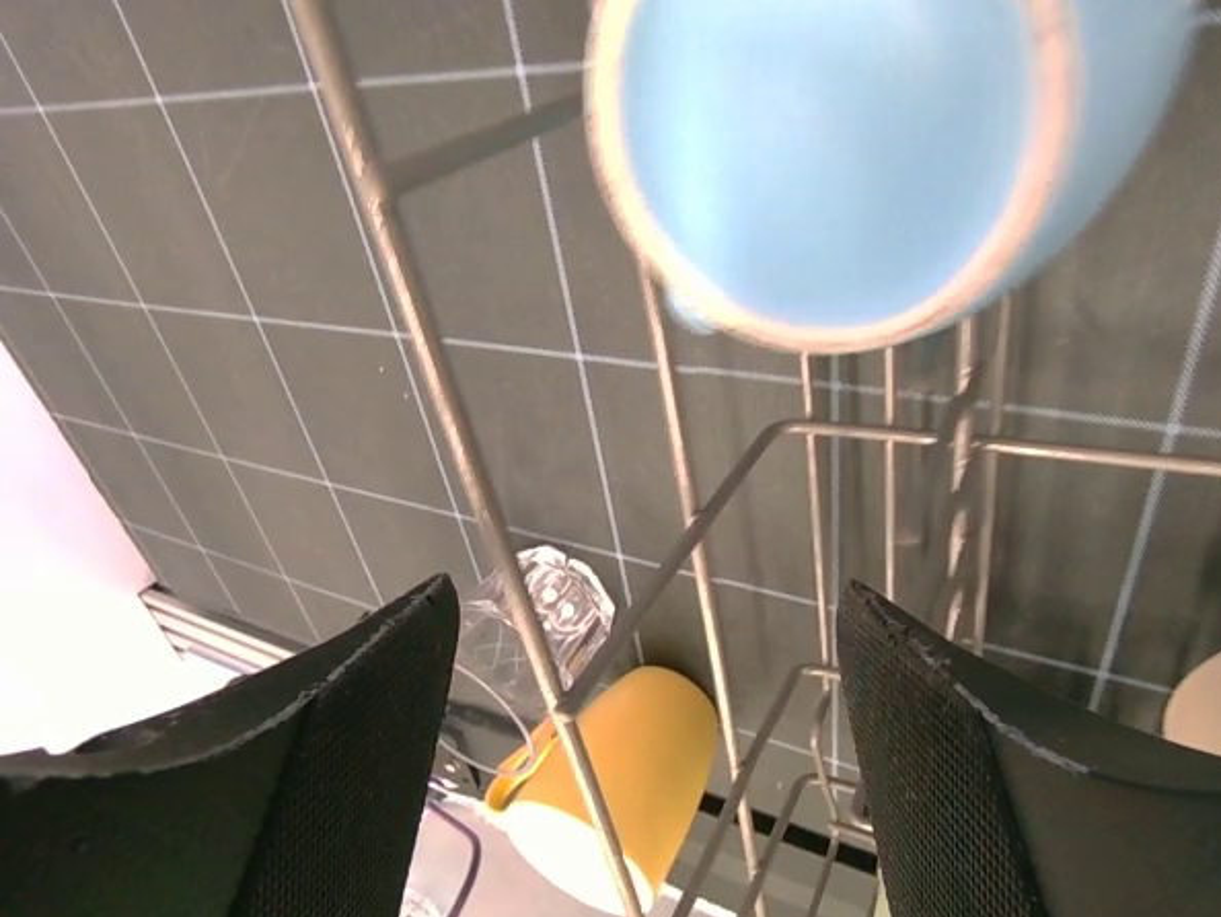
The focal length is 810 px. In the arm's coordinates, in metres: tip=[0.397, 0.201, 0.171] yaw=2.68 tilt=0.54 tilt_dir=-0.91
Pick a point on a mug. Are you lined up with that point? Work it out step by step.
Mug: at (650, 728)
Where the gripper would land: (883, 295)
Offset right in the image ≈ -0.066 m
Offset up in the image ≈ -0.225 m
Image right, in the arm's axes = (cos(yaw), sin(yaw)) = (cos(2.68), sin(2.68)) = (-0.895, 0.445)
Image up, in the arm's axes = (-sin(yaw), cos(yaw)) = (-0.445, -0.895)
Move = offset right × image right + offset up × image up = -0.066 × (-0.895, 0.445) + (-0.225) × (-0.445, -0.895) = (0.159, 0.172) m
Target = tip + move = (0.397, 0.201) + (0.159, 0.172) = (0.556, 0.373) m
Distance to move = √(0.159² + 0.172²) = 0.234 m
Lined up (within 0.02 m)? 0.234 ≥ 0.02, so no
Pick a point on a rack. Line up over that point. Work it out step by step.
Rack: at (967, 451)
Where the gripper would land: (883, 295)
Offset right in the image ≈ 0.037 m
Offset up in the image ≈ -0.046 m
Image right, in the arm's axes = (cos(yaw), sin(yaw)) = (cos(2.68), sin(2.68)) = (-0.895, 0.445)
Image up, in the arm's axes = (-sin(yaw), cos(yaw)) = (-0.445, -0.895)
Move = offset right × image right + offset up × image up = 0.037 × (-0.895, 0.445) + (-0.046) × (-0.445, -0.895) = (-0.013, 0.058) m
Target = tip + move = (0.397, 0.201) + (-0.013, 0.058) = (0.384, 0.259) m
Distance to move = √((-0.013)² + 0.058²) = 0.059 m
Lined up already (within 0.02 m)? 0.059 ≥ 0.02, so no
